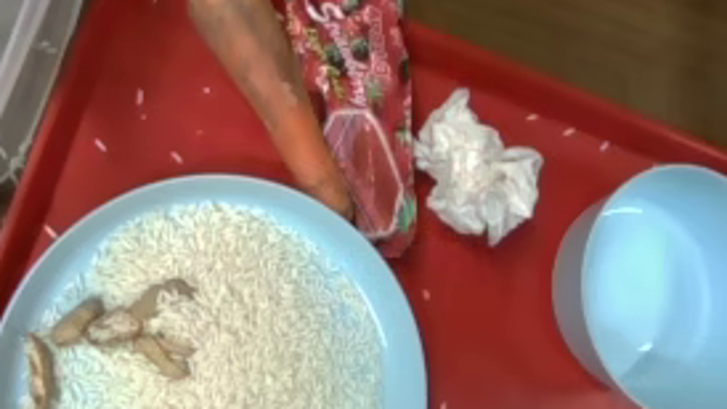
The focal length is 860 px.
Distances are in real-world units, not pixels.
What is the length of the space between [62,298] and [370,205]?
139mm

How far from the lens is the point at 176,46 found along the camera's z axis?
0.386 m

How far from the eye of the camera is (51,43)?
36.3cm

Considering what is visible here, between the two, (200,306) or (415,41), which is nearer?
(200,306)

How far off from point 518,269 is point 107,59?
22.0 centimetres

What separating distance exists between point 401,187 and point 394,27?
73 mm

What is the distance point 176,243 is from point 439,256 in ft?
0.413

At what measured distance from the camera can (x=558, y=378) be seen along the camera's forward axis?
43.3cm

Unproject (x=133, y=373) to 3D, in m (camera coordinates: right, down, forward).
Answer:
(-0.096, 0.069, 0.360)

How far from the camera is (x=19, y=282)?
1.153 ft

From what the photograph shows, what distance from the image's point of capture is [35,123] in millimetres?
357

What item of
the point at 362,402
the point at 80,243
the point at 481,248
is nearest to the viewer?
the point at 80,243

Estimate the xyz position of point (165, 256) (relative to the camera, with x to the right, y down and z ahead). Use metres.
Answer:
(-0.085, 0.022, 0.369)

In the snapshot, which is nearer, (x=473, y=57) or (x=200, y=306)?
(x=200, y=306)

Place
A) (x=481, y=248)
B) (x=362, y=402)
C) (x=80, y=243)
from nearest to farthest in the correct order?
(x=80, y=243) → (x=362, y=402) → (x=481, y=248)

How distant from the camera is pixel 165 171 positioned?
1.244 feet

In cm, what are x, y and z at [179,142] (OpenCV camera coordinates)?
(-8.3, -2.8, 38.2)

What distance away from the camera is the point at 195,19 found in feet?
1.221

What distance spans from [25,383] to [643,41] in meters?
0.356

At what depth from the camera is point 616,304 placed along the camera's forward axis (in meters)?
0.446

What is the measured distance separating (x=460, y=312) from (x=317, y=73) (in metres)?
0.132

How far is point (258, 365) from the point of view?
0.375 m
